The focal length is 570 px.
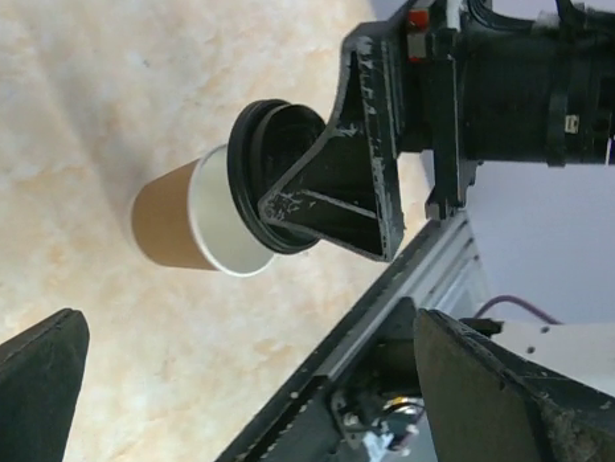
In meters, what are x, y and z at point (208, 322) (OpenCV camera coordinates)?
(-0.082, 0.075, 0.461)

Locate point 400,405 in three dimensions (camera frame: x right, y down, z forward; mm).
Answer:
(99, 190, 630)

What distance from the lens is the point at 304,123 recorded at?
33.7 centimetres

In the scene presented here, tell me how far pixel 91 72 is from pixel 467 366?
1.205ft

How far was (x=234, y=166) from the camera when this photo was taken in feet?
1.00

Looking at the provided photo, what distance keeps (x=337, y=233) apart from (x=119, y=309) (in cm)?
19.8

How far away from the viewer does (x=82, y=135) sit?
1.274 feet

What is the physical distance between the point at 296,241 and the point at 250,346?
203mm

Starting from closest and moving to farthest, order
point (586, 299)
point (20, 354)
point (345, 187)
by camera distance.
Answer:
point (20, 354)
point (345, 187)
point (586, 299)

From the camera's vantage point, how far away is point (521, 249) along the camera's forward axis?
2.799 feet

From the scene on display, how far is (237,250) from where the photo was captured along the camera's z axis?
0.37 metres

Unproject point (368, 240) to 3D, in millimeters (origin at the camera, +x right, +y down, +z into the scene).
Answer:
(27, 4, 270)

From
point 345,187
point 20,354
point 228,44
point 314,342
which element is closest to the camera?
point 20,354

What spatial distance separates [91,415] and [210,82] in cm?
28.7

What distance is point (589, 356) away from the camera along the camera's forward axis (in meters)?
0.46

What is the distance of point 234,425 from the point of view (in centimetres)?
47.3

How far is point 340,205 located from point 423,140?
0.05 metres

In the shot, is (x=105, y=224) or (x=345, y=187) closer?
(x=345, y=187)

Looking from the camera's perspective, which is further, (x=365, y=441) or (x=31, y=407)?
(x=365, y=441)

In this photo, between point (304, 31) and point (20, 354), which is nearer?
point (20, 354)

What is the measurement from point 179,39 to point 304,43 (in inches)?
6.89

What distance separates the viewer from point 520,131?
0.24 metres

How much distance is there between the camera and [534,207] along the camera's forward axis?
0.82 metres
